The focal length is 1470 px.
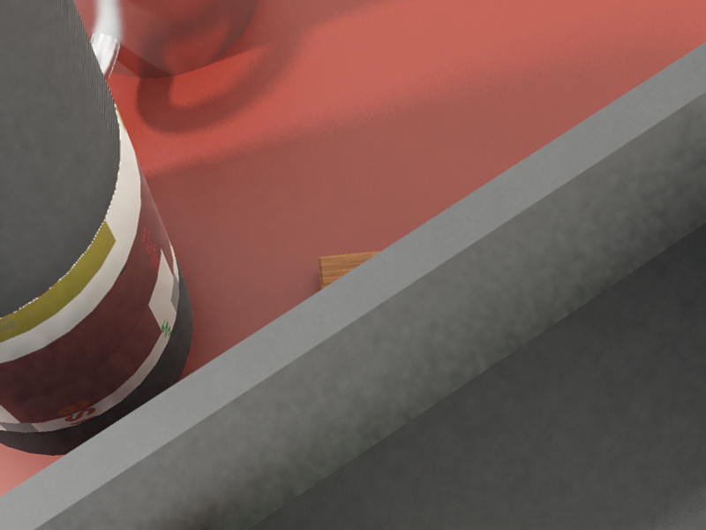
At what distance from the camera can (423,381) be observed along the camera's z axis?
17.11 inches

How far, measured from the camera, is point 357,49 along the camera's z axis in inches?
20.73

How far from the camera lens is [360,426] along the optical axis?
0.44m

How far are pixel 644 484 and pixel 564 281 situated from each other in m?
0.08

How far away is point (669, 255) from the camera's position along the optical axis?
0.50 metres

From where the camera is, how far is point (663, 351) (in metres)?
0.49

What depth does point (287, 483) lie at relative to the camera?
44.4cm

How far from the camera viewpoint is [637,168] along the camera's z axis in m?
0.36

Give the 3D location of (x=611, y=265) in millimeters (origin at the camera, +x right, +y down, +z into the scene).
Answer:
(81, 0, 461)

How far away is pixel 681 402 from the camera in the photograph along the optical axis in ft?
1.59

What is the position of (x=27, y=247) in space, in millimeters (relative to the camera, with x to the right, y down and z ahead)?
(-69, -4, 313)

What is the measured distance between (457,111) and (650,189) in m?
0.14

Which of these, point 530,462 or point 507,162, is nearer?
point 530,462

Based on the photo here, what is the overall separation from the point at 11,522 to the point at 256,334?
0.07 meters

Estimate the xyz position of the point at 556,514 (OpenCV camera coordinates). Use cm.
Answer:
(6.6, 8.0, 47.3)

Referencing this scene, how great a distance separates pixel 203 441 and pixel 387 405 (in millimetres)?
111

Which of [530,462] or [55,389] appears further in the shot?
[530,462]

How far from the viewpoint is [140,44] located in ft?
1.63

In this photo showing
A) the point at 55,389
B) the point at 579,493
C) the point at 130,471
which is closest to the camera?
the point at 130,471

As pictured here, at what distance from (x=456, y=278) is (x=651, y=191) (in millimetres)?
81

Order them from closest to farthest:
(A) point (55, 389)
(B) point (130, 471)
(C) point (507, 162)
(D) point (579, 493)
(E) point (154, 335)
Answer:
(B) point (130, 471), (A) point (55, 389), (E) point (154, 335), (D) point (579, 493), (C) point (507, 162)

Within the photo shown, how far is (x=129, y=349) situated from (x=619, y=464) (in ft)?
0.55
